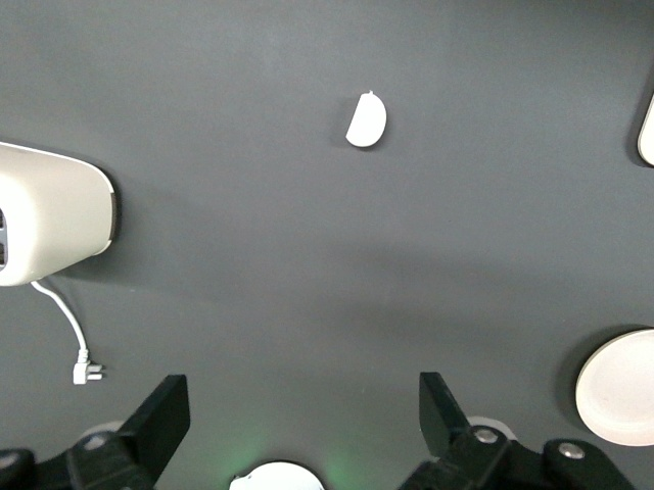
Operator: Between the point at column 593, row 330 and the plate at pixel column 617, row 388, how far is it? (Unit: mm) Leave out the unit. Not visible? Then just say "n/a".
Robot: 103
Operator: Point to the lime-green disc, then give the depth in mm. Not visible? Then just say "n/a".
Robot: n/a
